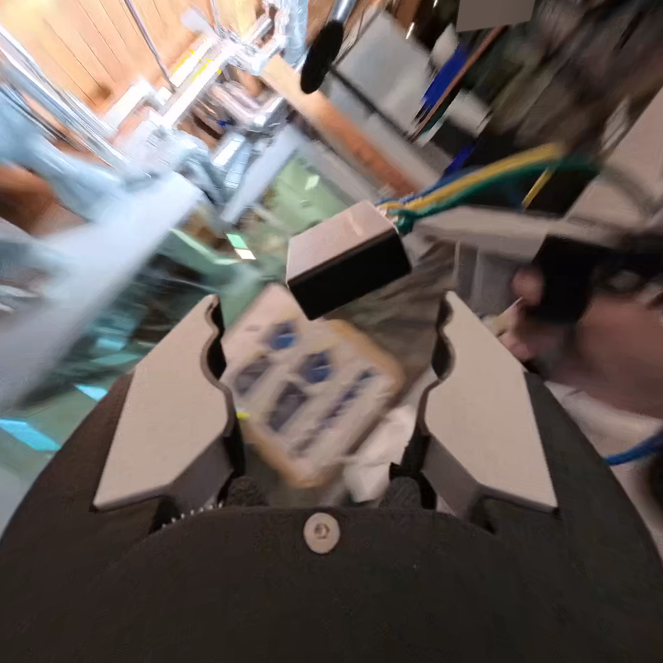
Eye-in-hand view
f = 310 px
how far past pixel (71, 219) is pixel (468, 117), depth-wise
Tell me briefly.
by 1.39 meters
What's the depth of pixel (605, 104) in this frame? Tell me briefly.
Roughly 2.85 meters from the viewpoint.
Tell me how far into the scene the switch seen at (346, 255) sits, measured from the camera. Tell me briefly.
Maybe 0.15 meters.
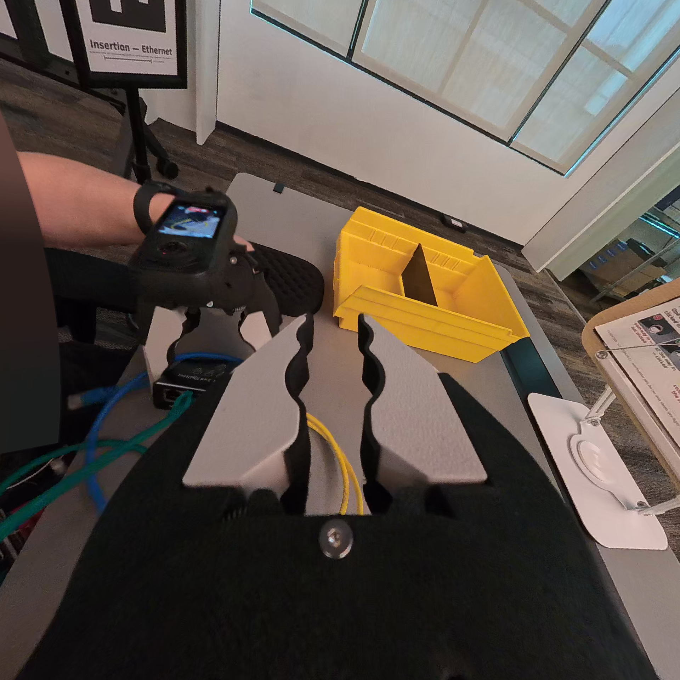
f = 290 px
how far past the yellow bin seen at (423, 287) is pixel (648, 463), depth-wise
Tell me briefly.
by 1.22 meters
What's the depth of the switch seen at (187, 383) in this frame? Tell me briefly.
Roughly 0.25 meters from the viewpoint.
Tell me how far into the scene the grey table seen at (287, 217) sits, measured from the camera. Tell me briefly.
Maybe 0.59 meters.
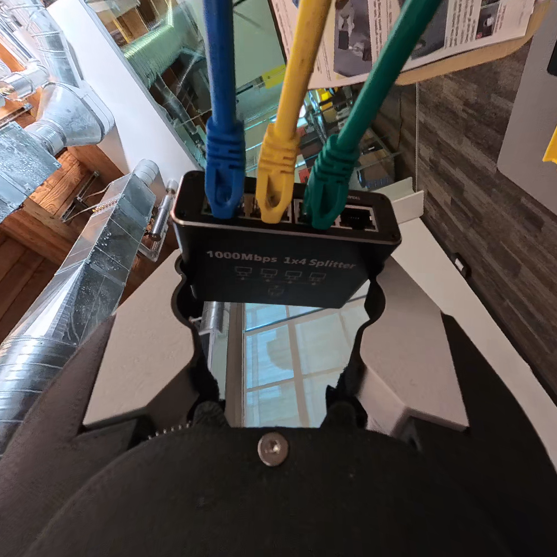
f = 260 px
how far past pixel (477, 382) is pixel (166, 251), depth-wise
Tell me briefly.
by 3.59 meters
What's the depth of the clamped switch seen at (283, 257) in this frame? Tell me briefly.
Roughly 0.11 meters from the viewpoint.
Tell me how far into the scene pixel (1, 119) sits, measured from the camera. Tell me briefly.
Maybe 2.08 meters.
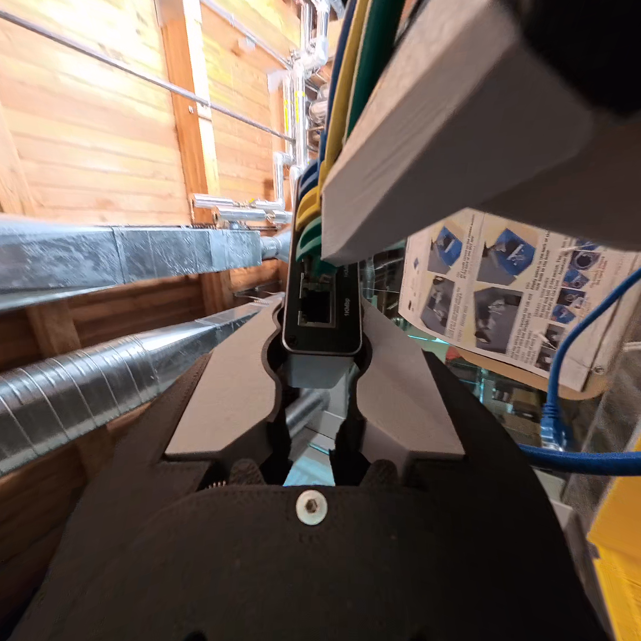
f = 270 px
how far past the instruction sheet seen at (503, 294) is pixel (183, 27), depth-wise
Tell me briefly.
by 1.46 meters
What's the depth of the switch seen at (321, 312) in this frame? Tell me briefly.
Roughly 0.10 meters from the viewpoint.
Tell me how far into the scene pixel (62, 394) sits, measured from the camera. Tell me briefly.
Maybe 1.35 meters.
